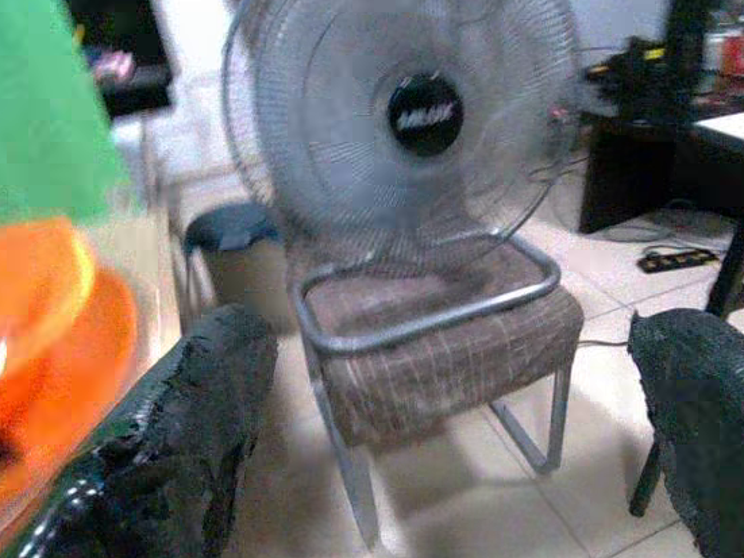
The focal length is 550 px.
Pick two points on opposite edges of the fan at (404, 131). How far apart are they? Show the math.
True span ≈ 43.2 cm
Endpoints: (227, 131), (575, 131)
Apparent span = 575 − 227 = 348 px
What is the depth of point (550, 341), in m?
0.771
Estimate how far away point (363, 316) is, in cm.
78.5
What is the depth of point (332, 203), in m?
0.698
